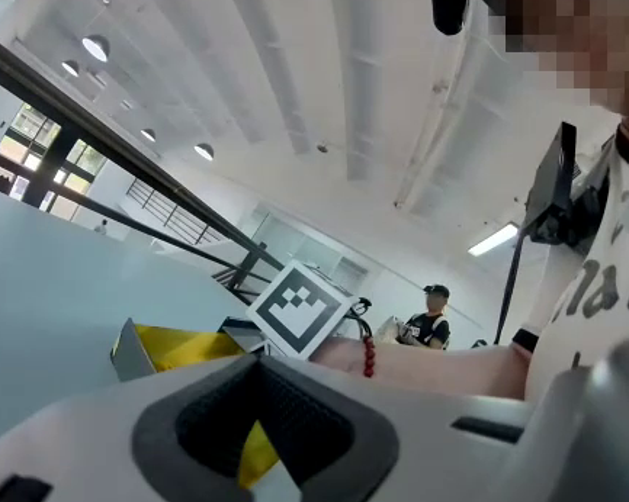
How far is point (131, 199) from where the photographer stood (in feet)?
15.601

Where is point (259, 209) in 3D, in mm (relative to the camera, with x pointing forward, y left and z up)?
(5568, 1416, 1102)

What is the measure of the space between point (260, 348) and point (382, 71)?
11.096 feet

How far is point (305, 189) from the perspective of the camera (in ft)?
17.436

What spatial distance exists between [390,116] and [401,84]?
1.928 ft

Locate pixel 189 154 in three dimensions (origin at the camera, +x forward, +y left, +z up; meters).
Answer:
(5.274, 3.438, 2.842)

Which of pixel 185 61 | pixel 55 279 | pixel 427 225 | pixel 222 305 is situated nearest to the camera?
pixel 55 279

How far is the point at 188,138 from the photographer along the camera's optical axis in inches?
203.33

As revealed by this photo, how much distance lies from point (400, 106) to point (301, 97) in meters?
1.676

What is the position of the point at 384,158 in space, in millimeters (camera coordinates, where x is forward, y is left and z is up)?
(3901, -1309, 1648)

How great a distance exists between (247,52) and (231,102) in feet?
4.534

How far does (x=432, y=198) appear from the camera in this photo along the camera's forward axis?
13.113 feet

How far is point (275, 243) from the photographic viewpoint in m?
5.433

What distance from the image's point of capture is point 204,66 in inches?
117.48

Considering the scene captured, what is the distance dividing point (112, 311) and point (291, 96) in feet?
14.166

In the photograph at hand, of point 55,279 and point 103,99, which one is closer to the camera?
point 55,279

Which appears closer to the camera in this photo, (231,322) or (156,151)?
(231,322)

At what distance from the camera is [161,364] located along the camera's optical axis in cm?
20.7

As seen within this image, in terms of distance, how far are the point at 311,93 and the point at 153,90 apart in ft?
12.263

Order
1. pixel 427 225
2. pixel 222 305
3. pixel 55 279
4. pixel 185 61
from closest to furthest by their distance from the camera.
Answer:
1. pixel 55 279
2. pixel 222 305
3. pixel 185 61
4. pixel 427 225

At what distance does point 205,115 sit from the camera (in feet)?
14.277

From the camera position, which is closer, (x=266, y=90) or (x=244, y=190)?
(x=266, y=90)

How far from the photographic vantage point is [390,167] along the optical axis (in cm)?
402.3
